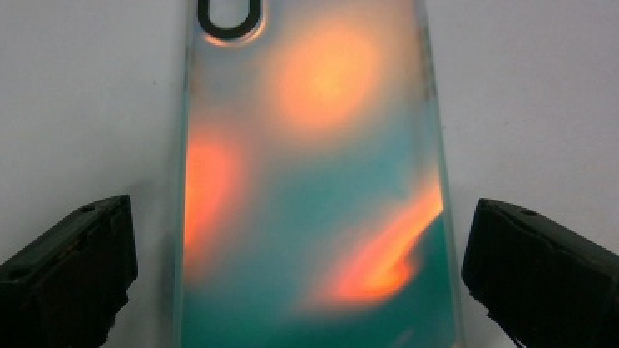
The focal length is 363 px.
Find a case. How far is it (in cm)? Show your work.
Pixel: (313, 219)
Opposite edges: (170, 199), (446, 199)
Apparent size = 446 - 170 = 276 px
Actual size: about 8.1 cm
Depth = focal length * actual size / apparent size = 363 * 8.1 / 276 = 10.7 cm
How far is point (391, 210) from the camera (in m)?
0.103
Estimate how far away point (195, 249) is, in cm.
9.9
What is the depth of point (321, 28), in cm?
11.5
